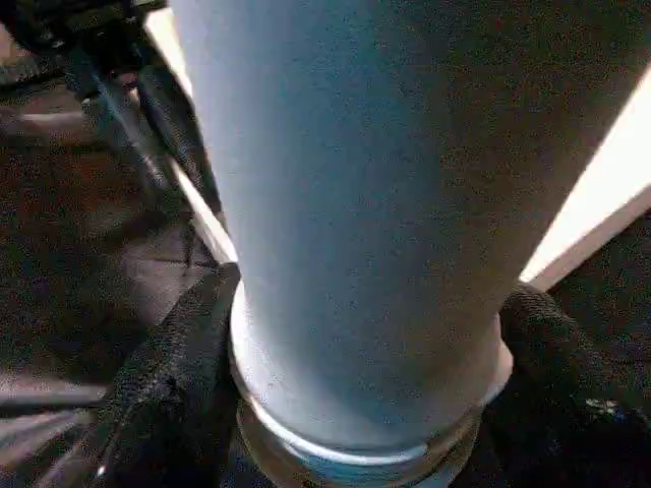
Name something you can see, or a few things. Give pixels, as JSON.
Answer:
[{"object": "tube", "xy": [346, 204]}]

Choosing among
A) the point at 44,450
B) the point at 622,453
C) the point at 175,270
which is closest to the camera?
the point at 622,453

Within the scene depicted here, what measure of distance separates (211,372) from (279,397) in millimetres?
13

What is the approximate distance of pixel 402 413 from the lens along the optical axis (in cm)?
6.8

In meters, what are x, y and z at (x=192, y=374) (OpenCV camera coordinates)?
(-0.021, 0.021, 0.065)

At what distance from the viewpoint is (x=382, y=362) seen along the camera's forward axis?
0.199ft

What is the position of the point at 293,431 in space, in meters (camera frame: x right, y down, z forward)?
(-0.006, 0.033, 0.072)

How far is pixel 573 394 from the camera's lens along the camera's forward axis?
6.1 centimetres

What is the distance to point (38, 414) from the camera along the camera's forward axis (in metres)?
0.122

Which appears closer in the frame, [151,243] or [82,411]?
[82,411]

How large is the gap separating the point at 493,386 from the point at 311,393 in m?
0.032

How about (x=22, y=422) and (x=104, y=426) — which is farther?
(x=22, y=422)

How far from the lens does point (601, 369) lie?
6.3 cm

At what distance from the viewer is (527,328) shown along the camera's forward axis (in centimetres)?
7.2

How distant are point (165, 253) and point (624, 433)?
0.155m

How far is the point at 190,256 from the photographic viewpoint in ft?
0.540

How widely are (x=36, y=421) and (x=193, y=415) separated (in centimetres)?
9.3

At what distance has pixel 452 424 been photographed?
71mm
